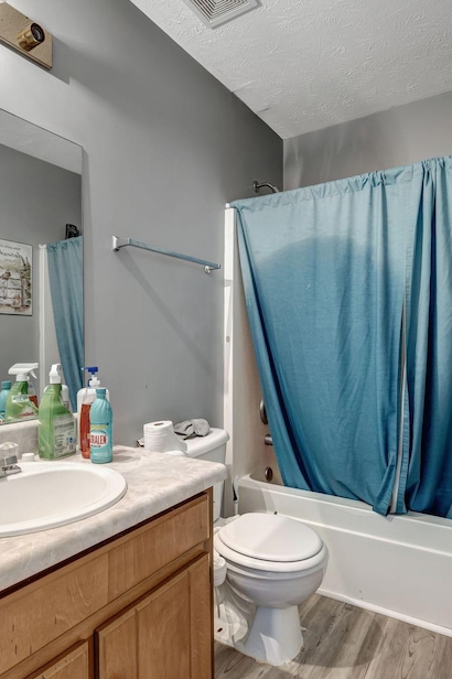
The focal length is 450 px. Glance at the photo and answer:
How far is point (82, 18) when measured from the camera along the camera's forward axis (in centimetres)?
150

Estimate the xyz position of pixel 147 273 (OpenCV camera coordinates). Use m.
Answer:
(-0.32, -0.26, 1.75)

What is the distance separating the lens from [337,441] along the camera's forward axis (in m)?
2.11

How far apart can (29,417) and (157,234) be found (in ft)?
2.97

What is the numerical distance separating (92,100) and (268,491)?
5.94 ft

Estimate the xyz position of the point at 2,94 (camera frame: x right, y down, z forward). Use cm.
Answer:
(-63, -69, 123)

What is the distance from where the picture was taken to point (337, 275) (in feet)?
6.90

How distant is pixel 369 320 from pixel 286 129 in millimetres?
1365

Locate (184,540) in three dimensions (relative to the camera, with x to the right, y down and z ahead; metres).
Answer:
(-0.11, 0.50, 1.09)

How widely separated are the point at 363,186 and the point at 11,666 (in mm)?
2060

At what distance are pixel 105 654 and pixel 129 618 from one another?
0.08m

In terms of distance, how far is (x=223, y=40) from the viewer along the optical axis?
1870 mm

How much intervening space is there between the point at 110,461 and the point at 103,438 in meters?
0.07

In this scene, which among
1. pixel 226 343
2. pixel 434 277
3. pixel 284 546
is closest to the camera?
pixel 284 546

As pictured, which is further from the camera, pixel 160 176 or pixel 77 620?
pixel 160 176

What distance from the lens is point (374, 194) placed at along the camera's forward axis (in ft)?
6.66

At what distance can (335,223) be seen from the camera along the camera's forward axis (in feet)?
6.91

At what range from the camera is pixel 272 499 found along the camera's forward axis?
216 centimetres

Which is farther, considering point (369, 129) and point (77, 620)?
point (369, 129)

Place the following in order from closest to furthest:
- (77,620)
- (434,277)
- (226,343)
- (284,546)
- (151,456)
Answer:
(77,620) → (151,456) → (284,546) → (434,277) → (226,343)

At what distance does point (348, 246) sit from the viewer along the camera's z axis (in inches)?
81.7

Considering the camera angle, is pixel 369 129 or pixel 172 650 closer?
pixel 172 650

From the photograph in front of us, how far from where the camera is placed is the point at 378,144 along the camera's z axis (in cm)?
253
